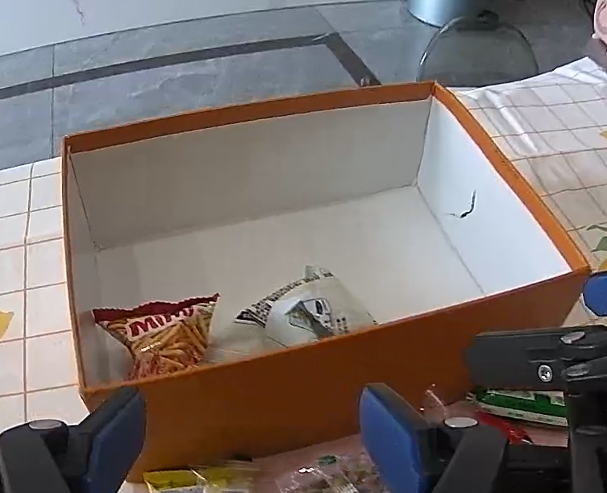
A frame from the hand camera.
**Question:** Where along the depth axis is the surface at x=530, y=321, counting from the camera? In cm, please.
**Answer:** It's 33.2 cm away.

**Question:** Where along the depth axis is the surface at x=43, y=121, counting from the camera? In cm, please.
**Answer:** It's 127.7 cm away.

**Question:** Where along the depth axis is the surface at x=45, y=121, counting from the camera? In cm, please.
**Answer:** It's 127.7 cm away.

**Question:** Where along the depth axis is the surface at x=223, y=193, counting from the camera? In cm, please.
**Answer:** It's 46.6 cm away.

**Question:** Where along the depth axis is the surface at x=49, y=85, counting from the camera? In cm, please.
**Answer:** It's 137.7 cm away.

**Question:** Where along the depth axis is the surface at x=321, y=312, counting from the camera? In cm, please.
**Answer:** It's 35.6 cm away.

